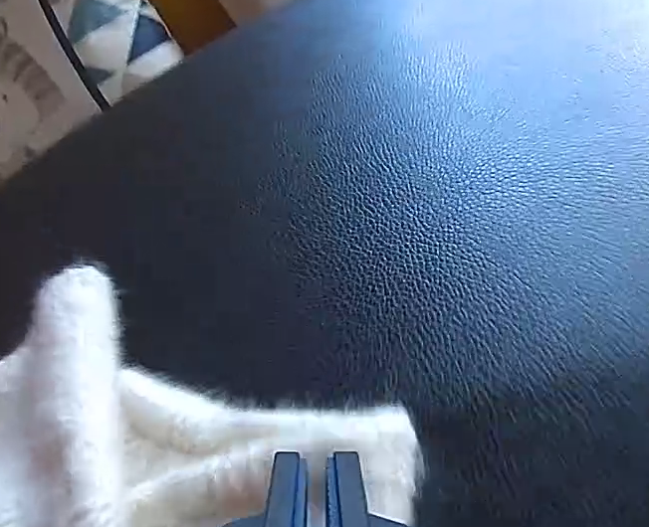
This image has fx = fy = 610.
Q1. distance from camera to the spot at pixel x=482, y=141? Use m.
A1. 0.206 metres

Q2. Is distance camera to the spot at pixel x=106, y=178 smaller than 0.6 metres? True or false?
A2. True

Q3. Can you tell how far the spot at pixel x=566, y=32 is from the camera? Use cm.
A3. 22.7 centimetres

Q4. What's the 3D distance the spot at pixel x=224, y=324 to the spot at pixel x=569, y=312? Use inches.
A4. 4.4 inches

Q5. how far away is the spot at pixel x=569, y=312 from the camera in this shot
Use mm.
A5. 148 millimetres

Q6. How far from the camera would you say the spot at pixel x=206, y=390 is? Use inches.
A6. 7.5 inches

